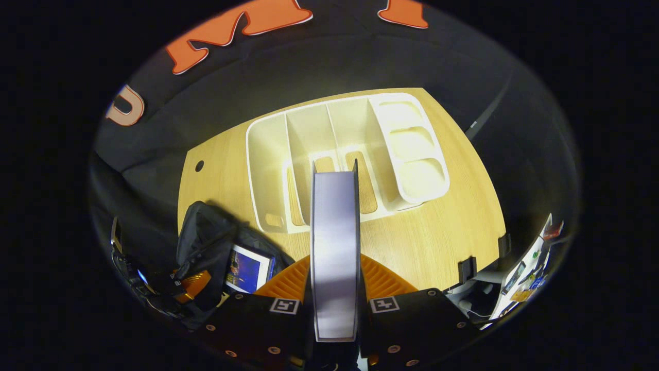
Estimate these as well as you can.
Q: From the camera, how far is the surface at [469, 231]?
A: 0.307m
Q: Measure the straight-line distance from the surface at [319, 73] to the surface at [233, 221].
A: 0.538m
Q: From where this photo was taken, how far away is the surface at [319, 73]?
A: 0.357m
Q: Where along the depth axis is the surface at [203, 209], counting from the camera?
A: 0.384m
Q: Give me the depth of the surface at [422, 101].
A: 0.448m
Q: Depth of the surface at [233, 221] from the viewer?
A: 0.411m
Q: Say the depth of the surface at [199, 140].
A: 0.521m
